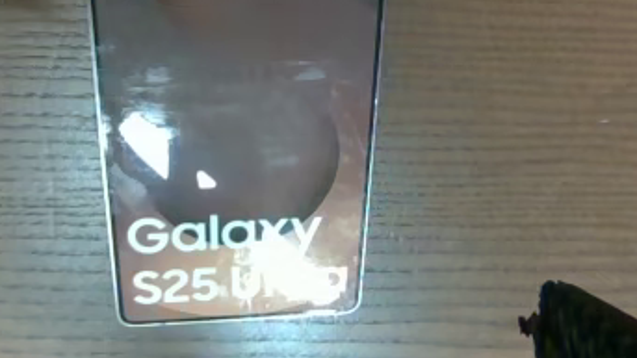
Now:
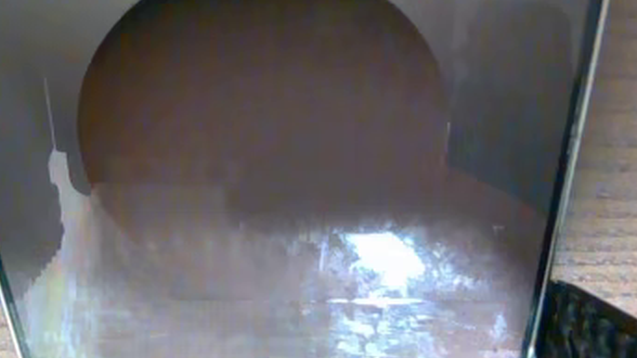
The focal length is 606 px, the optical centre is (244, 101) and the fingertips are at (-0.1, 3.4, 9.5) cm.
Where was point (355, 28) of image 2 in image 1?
out of view
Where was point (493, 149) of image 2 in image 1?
out of view
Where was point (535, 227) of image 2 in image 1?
[372, 19]
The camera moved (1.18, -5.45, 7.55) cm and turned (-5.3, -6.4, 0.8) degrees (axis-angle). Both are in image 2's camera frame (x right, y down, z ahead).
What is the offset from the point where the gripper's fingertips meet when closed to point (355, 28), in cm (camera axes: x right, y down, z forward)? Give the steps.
Match in image 1: out of view, so can't triangulate
Estimated depth ≈ 7.6 cm
Right of the camera = (x - centre x) × depth / focal length = (355 - 244) × 7.6 / 606 = 1.4 cm
Down from the camera = (y - centre y) × depth / focal length = (28 - 101) × 7.6 / 606 = -0.9 cm
Offset = (right, down, depth) - fingertips = (1.4, -0.9, 7.6) - (-0.1, 3.4, 9.5) = (1.5, -4.3, -1.9) cm
If I closed now, would that point be between the fingertips? no
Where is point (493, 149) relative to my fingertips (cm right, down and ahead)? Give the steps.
Match in image 1: out of view, so can't triangulate
Estimated depth ≈ 8.3 cm
Right of the camera = (x - centre x) × depth / focal length = (493 - 244) × 8.3 / 606 = 3.4 cm
Down from the camera = (y - centre y) × depth / focal length = (149 - 101) × 8.3 / 606 = 0.7 cm
Offset = (right, down, depth) - fingertips = (3.4, 0.7, 8.3) - (-0.1, 3.4, 9.5) = (3.5, -2.7, -1.2) cm
If I closed now, would that point be between the fingertips? no
